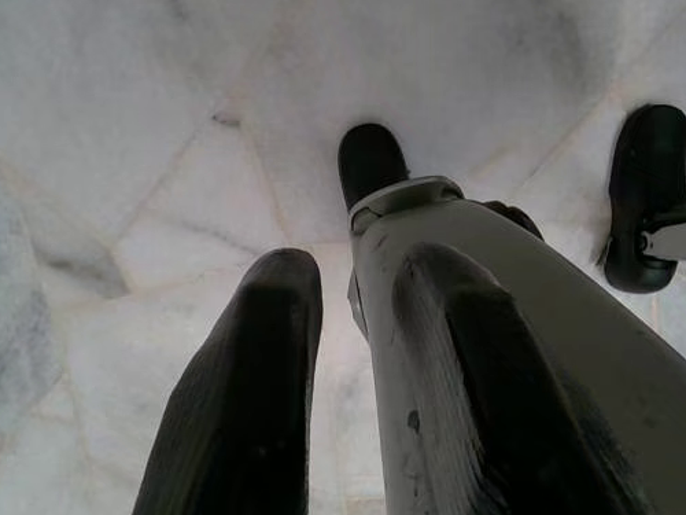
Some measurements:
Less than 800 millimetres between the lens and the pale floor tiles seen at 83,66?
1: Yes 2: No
1: Yes
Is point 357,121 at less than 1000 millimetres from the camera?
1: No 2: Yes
2: Yes
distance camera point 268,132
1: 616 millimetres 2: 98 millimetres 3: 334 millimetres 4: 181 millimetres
1: 616 millimetres
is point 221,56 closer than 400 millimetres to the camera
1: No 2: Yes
1: No
